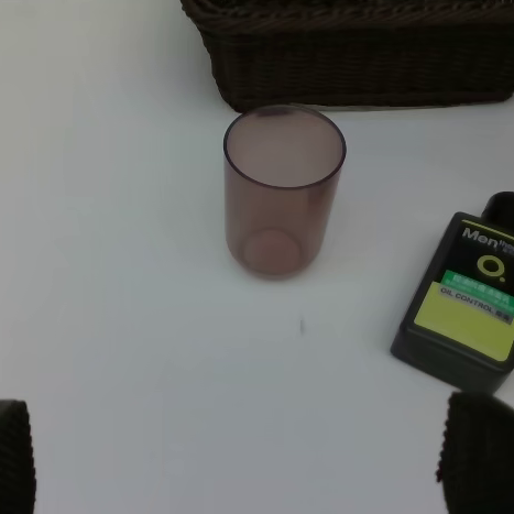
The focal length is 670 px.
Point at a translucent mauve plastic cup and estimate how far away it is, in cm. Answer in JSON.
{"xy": [285, 189], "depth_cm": 36.5}
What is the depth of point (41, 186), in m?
0.506
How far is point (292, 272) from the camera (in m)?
0.444
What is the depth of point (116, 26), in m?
0.631
